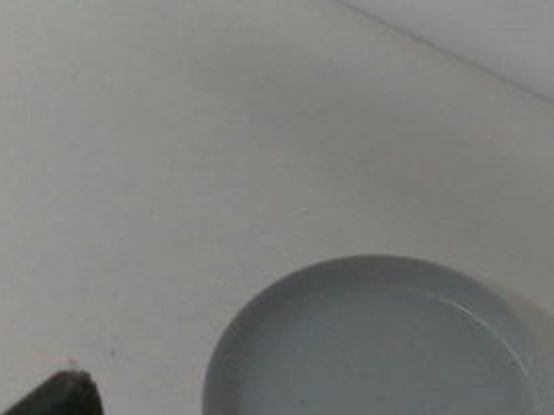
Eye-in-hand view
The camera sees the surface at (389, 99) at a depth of 67.3 centimetres.
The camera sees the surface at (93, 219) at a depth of 60.1 centimetres.
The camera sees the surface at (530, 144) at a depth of 63.9 centimetres.
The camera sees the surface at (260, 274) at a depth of 56.6 centimetres.
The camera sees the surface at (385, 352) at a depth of 52.4 centimetres.
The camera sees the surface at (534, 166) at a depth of 62.4 centimetres.
